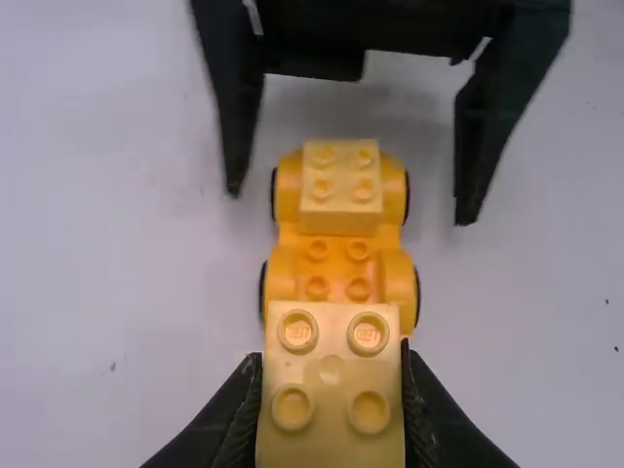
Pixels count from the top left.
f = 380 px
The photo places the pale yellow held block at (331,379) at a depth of 86 mm.
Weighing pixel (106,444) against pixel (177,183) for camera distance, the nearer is pixel (106,444).
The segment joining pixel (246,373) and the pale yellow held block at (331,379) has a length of 19 mm.
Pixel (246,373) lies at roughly 80 mm from the camera.
